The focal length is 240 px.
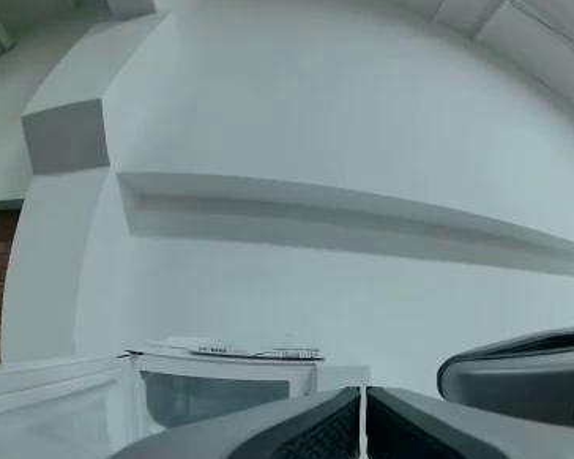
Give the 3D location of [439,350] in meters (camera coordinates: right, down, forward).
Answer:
(0.539, 0.447, 0.671)

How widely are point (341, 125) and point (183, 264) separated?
0.711 m

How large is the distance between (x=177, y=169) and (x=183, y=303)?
41.3 cm

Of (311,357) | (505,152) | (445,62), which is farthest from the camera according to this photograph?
(445,62)

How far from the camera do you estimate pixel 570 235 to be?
68.9 centimetres

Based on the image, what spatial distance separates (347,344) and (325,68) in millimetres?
1085

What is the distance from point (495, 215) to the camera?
0.711 meters

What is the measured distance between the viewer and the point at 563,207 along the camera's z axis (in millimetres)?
755

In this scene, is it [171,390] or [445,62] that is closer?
[171,390]

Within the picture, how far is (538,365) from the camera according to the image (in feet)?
0.140

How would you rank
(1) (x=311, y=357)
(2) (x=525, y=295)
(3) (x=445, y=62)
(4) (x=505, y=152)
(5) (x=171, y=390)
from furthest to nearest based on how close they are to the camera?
(3) (x=445, y=62) → (4) (x=505, y=152) → (2) (x=525, y=295) → (5) (x=171, y=390) → (1) (x=311, y=357)

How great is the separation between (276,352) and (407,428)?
0.392 metres

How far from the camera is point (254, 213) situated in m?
0.879

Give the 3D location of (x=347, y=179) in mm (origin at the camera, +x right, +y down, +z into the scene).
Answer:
(183, -163, 740)

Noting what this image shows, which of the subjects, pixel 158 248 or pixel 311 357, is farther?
pixel 158 248

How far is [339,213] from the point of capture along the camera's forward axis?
87.2 cm

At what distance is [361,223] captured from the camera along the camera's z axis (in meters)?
0.859

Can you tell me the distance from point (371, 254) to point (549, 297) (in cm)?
106.7

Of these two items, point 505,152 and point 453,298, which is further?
point 505,152

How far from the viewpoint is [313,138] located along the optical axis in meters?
0.796

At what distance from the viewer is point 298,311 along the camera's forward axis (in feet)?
2.469

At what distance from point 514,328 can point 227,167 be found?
1322 mm

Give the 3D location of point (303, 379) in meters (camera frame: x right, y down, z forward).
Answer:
(0.015, 0.264, 0.377)
